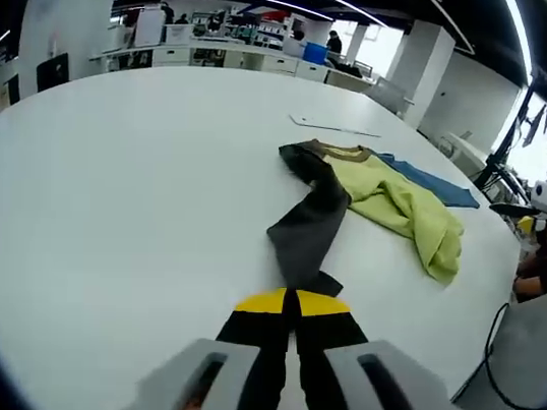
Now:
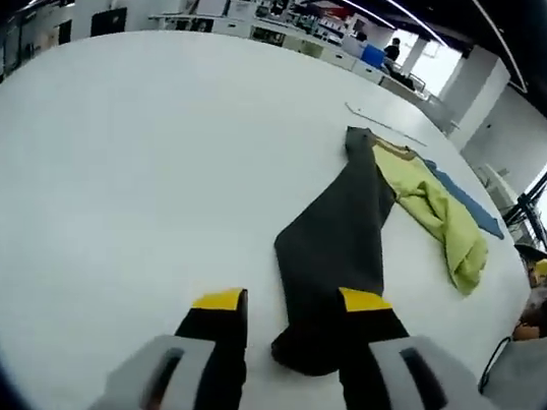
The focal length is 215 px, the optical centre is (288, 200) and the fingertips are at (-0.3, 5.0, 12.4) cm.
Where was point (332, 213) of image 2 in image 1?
[286, 239]
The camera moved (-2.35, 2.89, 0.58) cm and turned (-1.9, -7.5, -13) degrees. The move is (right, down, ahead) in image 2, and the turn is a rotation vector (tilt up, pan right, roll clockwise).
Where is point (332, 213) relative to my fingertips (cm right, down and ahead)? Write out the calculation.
Same point in image 1: (286, 239)
Lens distortion: small
With the camera's turn undone = (286, 239) rotated by (1.9, 7.5, 13) degrees = (306, 234)
Shift in x = 306 − 332 = -26 px
Pixels from centre = 306 − 288 = 18 px
Depth = (focal length × move right − pixels from centre × move ahead) / shift = (215 × (-2.35) − 18 × 0.58) / (-26) = (-505.25 − 10.44) / (-26) = -515.69 / (-26) = 19.8 cm
Right of the camera = (x − centre x) × depth / focal length = (332 − 288) × 19.8 / 215 = 4.1 cm
Down from the camera = (y − centre y) × depth / focal length = (213 − 200) × 19.8 / 215 = 1.2 cm
Offset = (right, down, depth) − fingertips = (4.1, 1.2, 19.8) − (-0.3, 5.0, 12.4) = (4.4, -3.8, 7.4) cm
Would closing now pinch that exact spot? no
